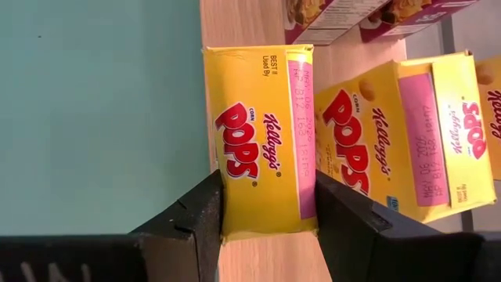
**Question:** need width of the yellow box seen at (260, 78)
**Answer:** approximately 33 millimetres

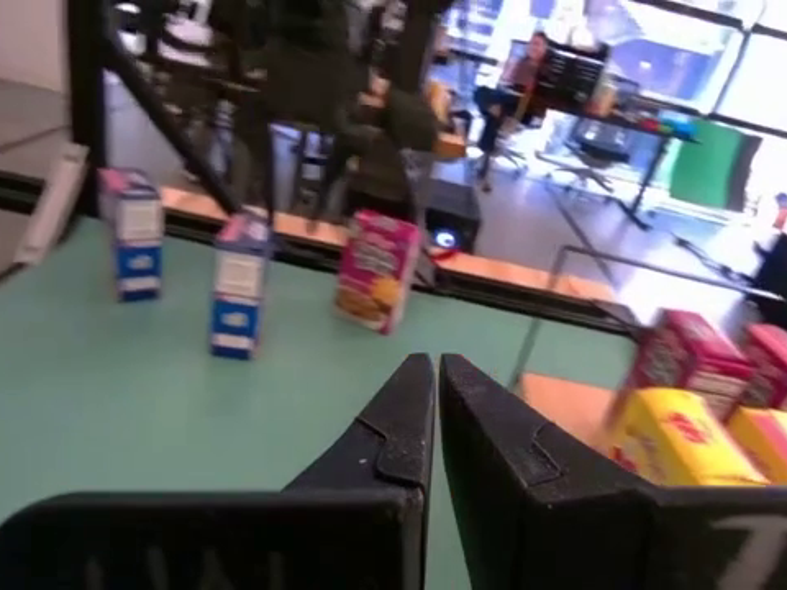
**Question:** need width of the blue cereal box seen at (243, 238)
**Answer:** approximately 43 millimetres

